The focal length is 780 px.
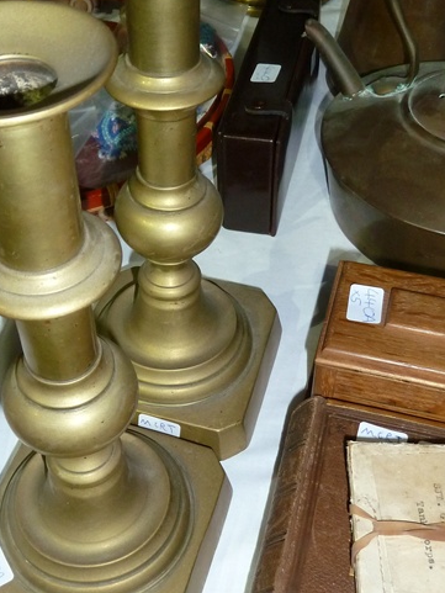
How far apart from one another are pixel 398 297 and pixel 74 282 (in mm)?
340

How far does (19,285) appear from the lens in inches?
15.8

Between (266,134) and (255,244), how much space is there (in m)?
0.14

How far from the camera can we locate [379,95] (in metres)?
0.80

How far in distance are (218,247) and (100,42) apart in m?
0.55

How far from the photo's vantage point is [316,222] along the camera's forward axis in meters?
0.93

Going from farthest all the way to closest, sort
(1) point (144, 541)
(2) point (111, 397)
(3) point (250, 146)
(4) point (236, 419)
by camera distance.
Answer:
(3) point (250, 146) > (4) point (236, 419) > (1) point (144, 541) > (2) point (111, 397)

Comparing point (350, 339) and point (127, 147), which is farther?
point (127, 147)

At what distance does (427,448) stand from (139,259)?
0.40 m

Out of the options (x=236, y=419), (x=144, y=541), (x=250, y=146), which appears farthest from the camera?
(x=250, y=146)

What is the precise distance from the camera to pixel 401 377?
0.62 meters

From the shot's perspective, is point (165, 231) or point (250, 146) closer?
point (165, 231)

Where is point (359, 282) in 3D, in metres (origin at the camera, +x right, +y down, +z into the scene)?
(0.12, -0.01, 0.68)

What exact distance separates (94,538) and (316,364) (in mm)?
218

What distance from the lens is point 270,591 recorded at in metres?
0.55

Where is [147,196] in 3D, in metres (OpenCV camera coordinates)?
(-0.06, -0.08, 0.62)

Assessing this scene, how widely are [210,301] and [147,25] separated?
29cm

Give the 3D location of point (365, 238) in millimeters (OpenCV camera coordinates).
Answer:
(139, -57, 764)

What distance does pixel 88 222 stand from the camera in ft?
1.42

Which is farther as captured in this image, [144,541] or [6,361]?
[6,361]

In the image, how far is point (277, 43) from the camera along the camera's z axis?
94 centimetres

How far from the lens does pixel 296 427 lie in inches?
25.7

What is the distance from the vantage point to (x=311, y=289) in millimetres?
857
